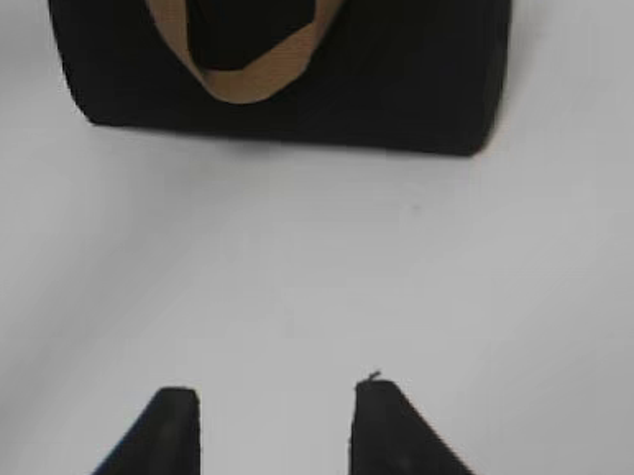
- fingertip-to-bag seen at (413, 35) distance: 12.9 in
